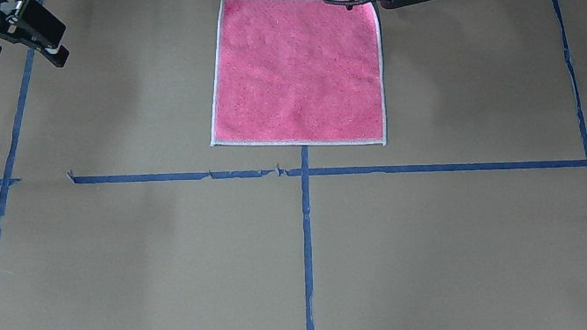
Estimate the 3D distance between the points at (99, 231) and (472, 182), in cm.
50.1
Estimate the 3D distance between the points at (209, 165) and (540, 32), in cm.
53.7
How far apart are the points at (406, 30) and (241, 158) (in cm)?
31.5
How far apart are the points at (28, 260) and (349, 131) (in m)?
0.446
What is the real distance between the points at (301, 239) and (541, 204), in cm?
32.8
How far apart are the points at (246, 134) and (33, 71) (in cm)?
32.7
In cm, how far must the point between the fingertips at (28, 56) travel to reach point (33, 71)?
21.0
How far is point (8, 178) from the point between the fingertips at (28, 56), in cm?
21.8
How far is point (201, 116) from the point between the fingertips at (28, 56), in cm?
23.7
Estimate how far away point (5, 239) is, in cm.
78.0
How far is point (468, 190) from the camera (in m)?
0.836
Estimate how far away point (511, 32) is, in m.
0.934
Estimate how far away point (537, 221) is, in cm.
81.7
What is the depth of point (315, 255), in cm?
78.7
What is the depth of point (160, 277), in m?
0.772
